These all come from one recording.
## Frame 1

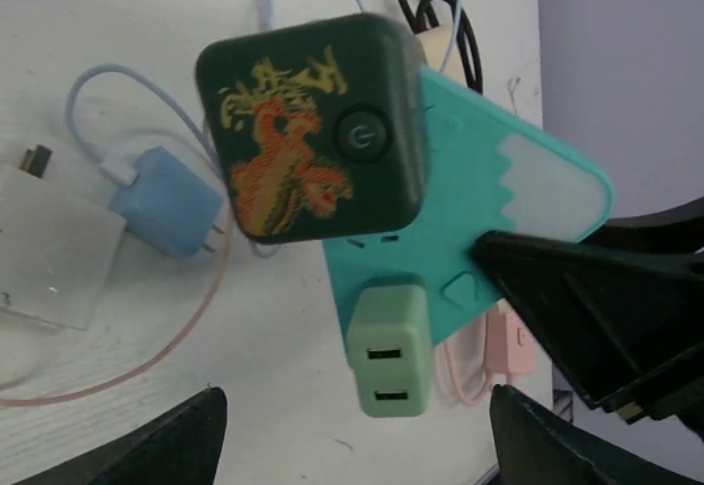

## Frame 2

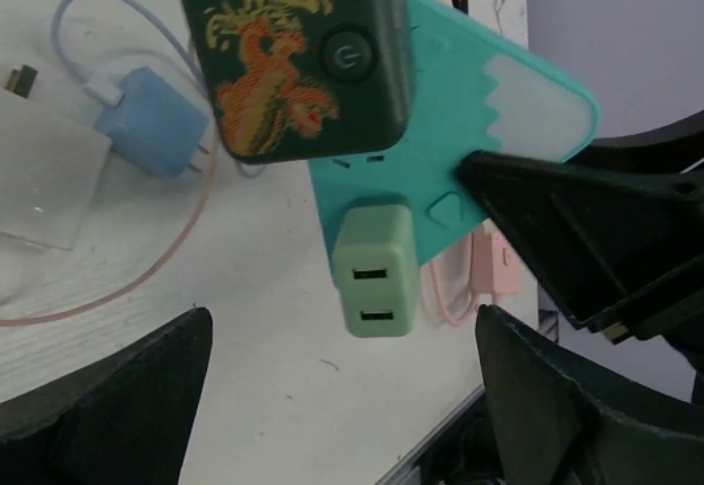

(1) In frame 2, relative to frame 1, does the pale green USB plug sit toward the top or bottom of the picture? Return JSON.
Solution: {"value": "top"}
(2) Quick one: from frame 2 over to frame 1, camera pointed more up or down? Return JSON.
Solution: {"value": "up"}
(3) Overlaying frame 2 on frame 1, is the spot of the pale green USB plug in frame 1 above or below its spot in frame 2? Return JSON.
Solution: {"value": "below"}
